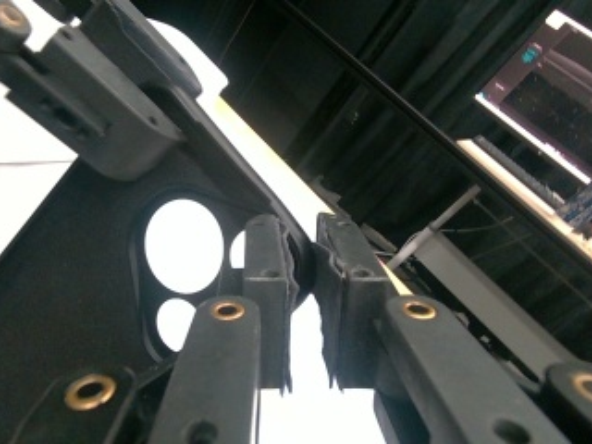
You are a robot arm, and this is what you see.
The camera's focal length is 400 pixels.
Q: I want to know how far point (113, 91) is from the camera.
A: Roughly 0.08 metres
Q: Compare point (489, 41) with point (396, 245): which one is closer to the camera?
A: Point (489, 41)
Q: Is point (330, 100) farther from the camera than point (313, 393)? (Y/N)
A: Y
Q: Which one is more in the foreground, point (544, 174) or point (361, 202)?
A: Point (544, 174)
